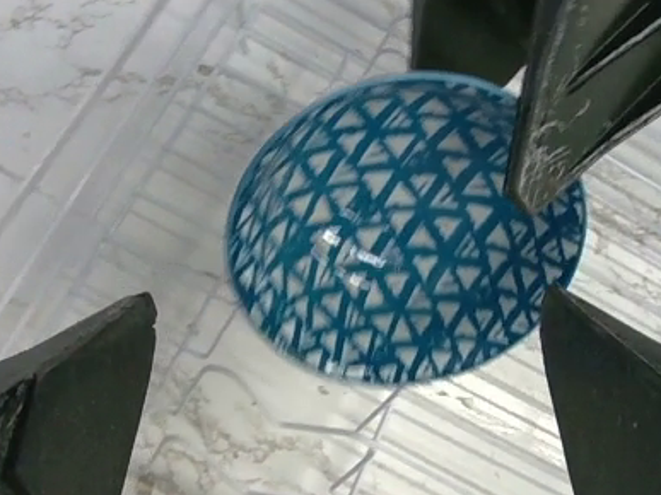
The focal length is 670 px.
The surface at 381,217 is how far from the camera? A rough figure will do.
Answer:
232 millimeters
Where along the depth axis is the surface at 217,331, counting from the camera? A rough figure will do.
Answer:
369 millimeters
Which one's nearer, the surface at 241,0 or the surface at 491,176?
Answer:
the surface at 491,176
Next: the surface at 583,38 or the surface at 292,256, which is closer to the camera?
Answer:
the surface at 583,38
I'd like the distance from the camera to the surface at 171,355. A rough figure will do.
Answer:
362 millimeters
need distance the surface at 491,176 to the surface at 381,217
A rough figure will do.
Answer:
40 millimeters
